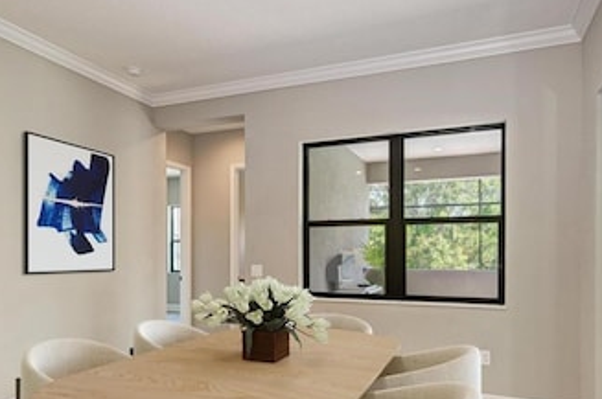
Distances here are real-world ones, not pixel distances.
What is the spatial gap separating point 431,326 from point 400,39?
7.16 feet

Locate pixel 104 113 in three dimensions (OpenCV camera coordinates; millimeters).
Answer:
(-1743, -734, 4360)

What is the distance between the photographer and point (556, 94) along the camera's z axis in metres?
3.41

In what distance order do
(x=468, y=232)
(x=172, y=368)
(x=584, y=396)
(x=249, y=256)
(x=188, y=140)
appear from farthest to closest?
1. (x=188, y=140)
2. (x=249, y=256)
3. (x=468, y=232)
4. (x=584, y=396)
5. (x=172, y=368)

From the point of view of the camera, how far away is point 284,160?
4280 millimetres

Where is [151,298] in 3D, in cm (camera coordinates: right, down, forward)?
(-151, 103, 474)

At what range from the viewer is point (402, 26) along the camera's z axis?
341 cm

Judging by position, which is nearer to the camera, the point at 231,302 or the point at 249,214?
the point at 231,302

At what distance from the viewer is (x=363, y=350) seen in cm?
216

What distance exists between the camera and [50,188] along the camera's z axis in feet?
12.3

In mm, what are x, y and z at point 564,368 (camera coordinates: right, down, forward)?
(1856, 1204, 3165)

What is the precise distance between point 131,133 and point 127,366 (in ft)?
10.5

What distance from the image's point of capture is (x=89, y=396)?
4.90ft

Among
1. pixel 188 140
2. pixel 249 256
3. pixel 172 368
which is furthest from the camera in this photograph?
pixel 188 140

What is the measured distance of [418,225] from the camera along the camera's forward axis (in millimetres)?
3841

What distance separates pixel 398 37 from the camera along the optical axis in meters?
3.57

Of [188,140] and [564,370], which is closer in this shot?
[564,370]

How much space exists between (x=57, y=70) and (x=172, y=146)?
6.86ft

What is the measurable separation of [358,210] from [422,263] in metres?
0.72

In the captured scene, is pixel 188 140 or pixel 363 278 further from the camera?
pixel 188 140

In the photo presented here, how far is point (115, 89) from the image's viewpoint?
4496 millimetres

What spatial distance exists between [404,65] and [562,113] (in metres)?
1.23

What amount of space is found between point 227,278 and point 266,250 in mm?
1851
